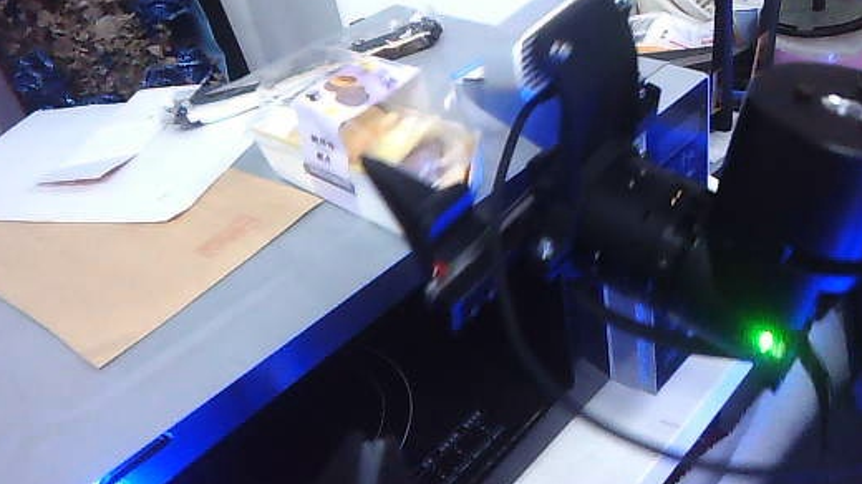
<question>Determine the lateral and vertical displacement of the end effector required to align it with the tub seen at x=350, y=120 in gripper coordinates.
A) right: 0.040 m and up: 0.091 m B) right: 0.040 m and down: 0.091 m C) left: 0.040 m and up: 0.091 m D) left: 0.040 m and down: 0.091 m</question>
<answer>D</answer>
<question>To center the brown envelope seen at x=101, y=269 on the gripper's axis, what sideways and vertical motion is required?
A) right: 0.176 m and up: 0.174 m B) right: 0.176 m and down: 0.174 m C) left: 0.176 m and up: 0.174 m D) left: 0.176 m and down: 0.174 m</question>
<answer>D</answer>
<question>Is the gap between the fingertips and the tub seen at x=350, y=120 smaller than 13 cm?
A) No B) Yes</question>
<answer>A</answer>
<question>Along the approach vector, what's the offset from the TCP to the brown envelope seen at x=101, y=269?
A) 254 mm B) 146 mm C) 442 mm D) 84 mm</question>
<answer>A</answer>
